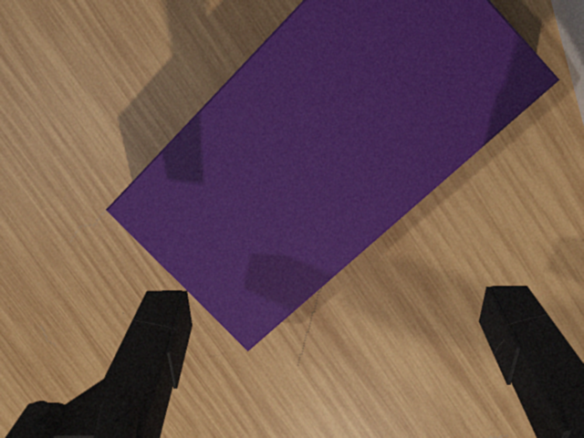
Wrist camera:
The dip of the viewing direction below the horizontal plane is 76°.
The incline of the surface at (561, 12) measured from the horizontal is 90°.
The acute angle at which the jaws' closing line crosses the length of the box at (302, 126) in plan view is 43°.
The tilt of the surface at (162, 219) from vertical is 90°.
